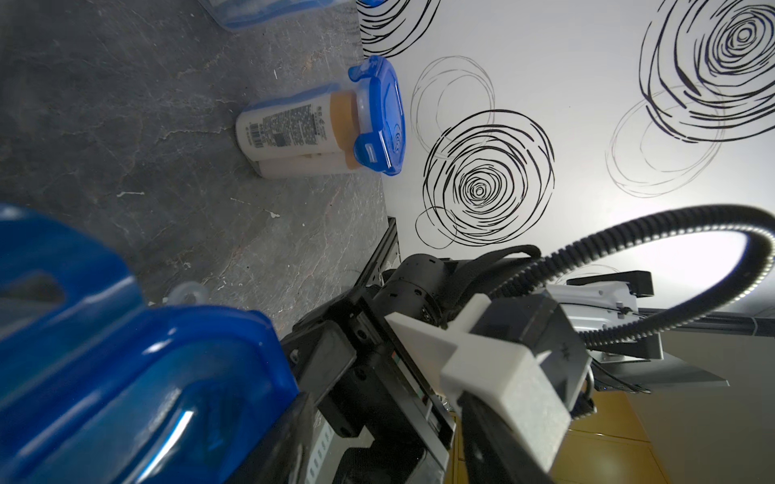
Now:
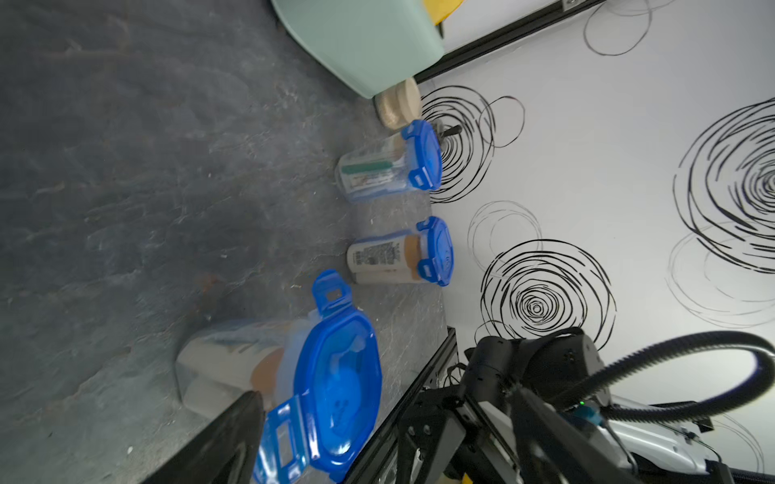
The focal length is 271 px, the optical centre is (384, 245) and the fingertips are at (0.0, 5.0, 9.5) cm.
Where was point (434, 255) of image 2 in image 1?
[382, 126]
